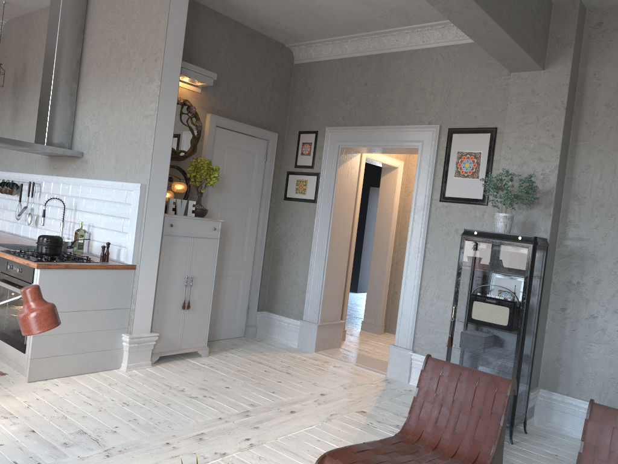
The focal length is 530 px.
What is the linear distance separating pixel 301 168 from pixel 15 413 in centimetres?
362

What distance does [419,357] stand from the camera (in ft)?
16.0

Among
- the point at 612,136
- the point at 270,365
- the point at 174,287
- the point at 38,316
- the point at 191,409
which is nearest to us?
the point at 38,316

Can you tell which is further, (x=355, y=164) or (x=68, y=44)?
(x=355, y=164)

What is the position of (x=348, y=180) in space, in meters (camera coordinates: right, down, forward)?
(0.18, -0.56, 5.81)

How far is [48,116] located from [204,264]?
2004 mm

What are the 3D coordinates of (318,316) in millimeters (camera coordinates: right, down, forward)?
(-140, 902, 5685)

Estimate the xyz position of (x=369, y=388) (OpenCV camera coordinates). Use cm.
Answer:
(33, 136, 463)

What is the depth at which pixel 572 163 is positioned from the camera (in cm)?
421

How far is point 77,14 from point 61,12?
0.15 meters

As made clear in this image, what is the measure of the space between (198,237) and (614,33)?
3773 mm

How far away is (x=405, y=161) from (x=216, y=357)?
145 inches

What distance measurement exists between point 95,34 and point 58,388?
3.22 meters

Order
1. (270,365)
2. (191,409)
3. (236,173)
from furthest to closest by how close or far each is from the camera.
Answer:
(236,173), (270,365), (191,409)

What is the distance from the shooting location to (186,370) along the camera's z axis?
14.9ft

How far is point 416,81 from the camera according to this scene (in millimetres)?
5123

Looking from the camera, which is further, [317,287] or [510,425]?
[317,287]

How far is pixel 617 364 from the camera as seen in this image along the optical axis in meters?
3.93

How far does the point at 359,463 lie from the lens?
2333 mm

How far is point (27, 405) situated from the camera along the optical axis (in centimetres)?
341

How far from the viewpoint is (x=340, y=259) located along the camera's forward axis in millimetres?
5844

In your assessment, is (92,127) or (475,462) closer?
(475,462)

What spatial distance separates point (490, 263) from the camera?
3.93 metres
